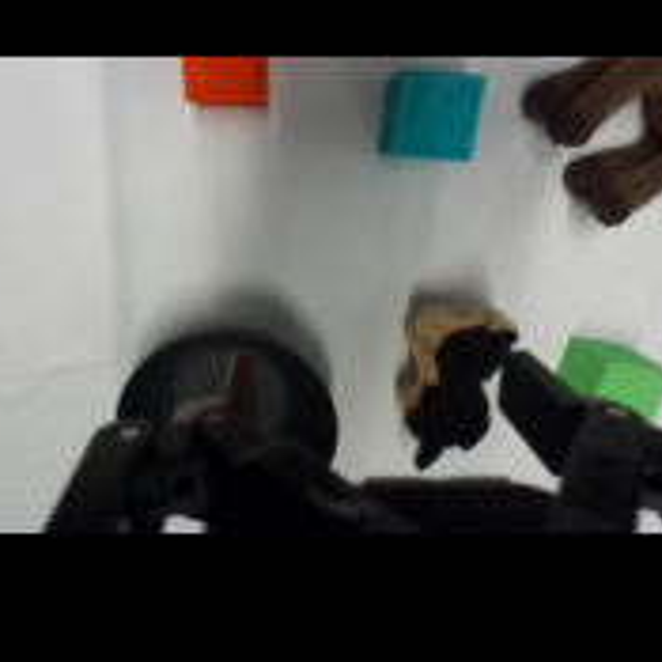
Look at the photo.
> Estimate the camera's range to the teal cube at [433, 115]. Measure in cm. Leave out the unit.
30.3
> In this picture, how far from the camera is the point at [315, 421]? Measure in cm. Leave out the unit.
38.2
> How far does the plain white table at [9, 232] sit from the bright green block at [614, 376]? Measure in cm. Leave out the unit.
50.5
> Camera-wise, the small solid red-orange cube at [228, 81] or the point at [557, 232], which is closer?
small solid red-orange cube at [228, 81]
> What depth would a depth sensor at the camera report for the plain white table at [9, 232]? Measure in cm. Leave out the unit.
35.0
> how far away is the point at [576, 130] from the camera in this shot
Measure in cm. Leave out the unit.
32.0
